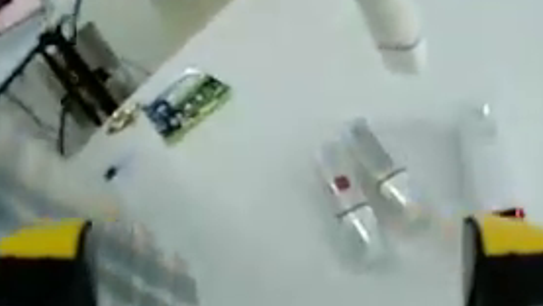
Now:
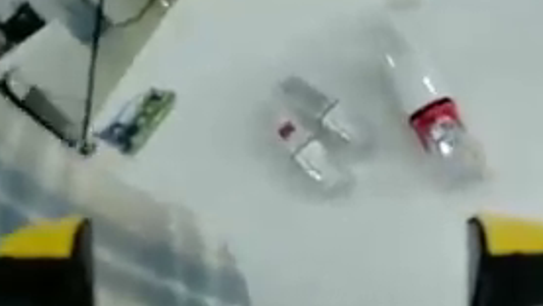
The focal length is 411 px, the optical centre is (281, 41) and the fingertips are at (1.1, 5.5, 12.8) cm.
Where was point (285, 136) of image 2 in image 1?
[339, 188]
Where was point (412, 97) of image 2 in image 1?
[484, 196]
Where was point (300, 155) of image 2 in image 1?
[351, 217]
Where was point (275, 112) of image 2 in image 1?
[333, 155]
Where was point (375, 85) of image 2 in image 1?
[443, 157]
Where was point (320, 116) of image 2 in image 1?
[381, 179]
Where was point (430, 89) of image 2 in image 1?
[505, 193]
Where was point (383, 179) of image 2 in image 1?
[426, 262]
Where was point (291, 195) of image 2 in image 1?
[328, 253]
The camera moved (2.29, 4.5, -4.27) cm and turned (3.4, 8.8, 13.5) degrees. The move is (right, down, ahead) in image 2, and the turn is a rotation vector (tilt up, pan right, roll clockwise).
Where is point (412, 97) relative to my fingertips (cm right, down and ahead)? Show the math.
Same point in image 1: (484, 196)
Lens distortion: too large to triangulate
Estimated depth ≈ 28.8 cm
Right of the camera ≈ 9.6 cm
Down from the camera ≈ 4.0 cm
Offset = (right, down, depth) − fingertips = (9.6, 4.0, 28.8) − (1.1, 5.5, 12.8) = (8.5, -1.5, 16.0) cm
Would the fingertips close on that exact spot? no
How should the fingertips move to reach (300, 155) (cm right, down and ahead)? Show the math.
Same point in image 1: (351, 217)
Lens distortion: too large to triangulate
Estimated depth ≈ 32.2 cm
Right of the camera ≈ 1.6 cm
Down from the camera ≈ 9.2 cm
Offset = (right, down, depth) − fingertips = (1.6, 9.2, 32.2) − (1.1, 5.5, 12.8) = (0.5, 3.7, 19.4) cm
Would the fingertips close on that exact spot? no
